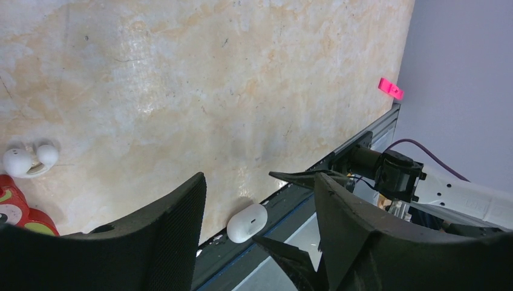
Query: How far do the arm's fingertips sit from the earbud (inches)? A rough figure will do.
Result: about 6 inches
